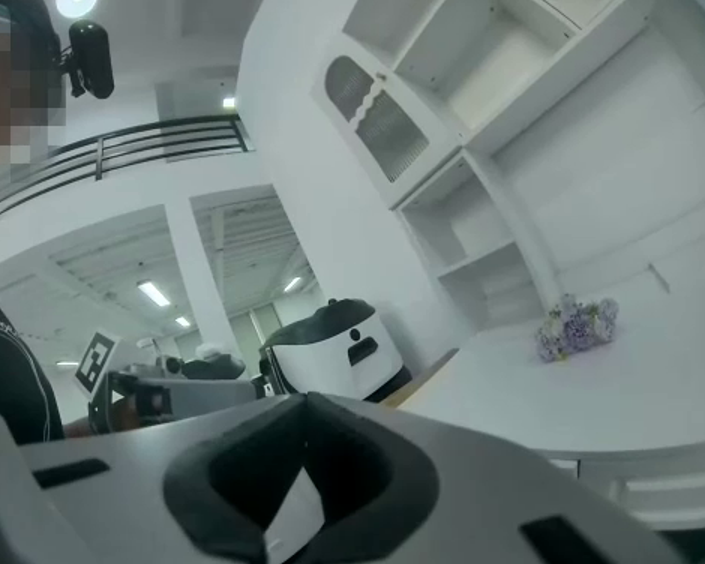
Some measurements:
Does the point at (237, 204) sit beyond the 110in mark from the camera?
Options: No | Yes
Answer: No
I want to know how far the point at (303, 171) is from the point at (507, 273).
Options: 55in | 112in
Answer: 55in
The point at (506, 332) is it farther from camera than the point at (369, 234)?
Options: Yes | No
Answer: No
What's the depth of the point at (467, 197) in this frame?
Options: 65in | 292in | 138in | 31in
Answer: 31in
